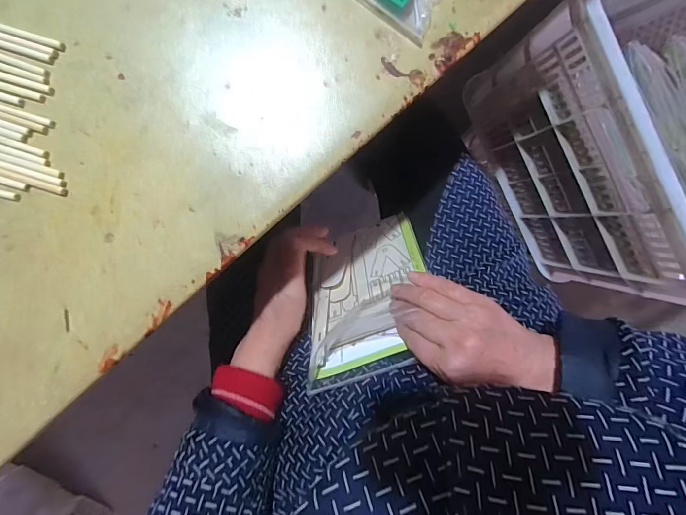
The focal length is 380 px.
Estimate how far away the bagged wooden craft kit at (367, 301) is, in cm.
43.9
